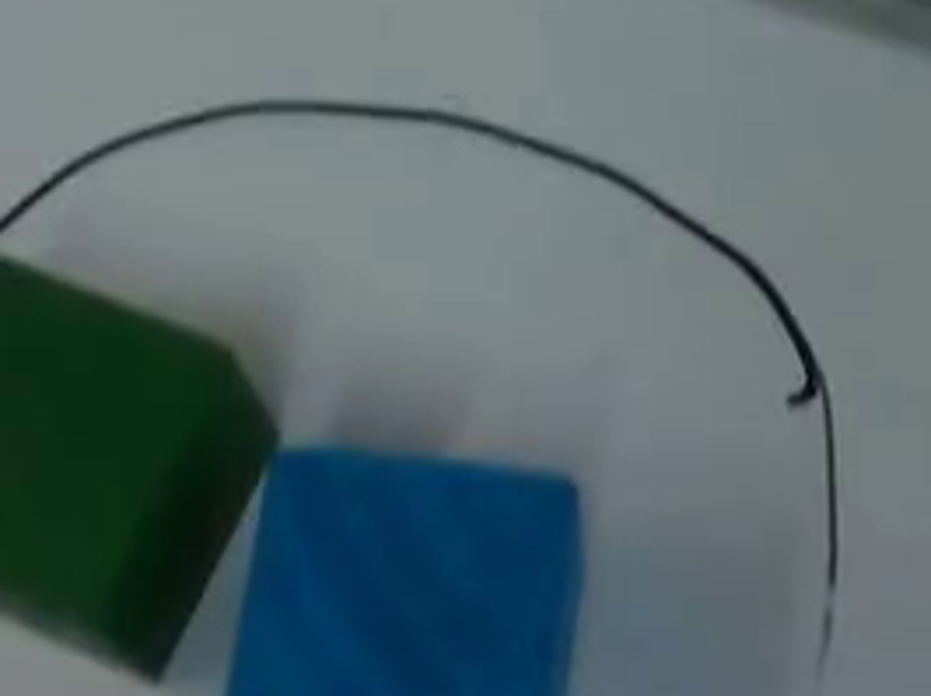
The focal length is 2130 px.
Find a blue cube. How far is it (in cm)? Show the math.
Position in the image: (411, 606)
Edges: (243, 610), (569, 655)
Size in pixels = √((569 − 243)² + (655 − 610)²) = 329 px
Physical size ≈ 4.9 cm
Depth = focal length × physical size / size in pixels = 2130 × 4.9 / 329 = 31.7 cm
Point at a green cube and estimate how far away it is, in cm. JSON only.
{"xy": [61, 456], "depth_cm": 33.0}
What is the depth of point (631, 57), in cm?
41.0
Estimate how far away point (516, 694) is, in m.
0.312
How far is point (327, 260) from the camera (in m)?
0.395
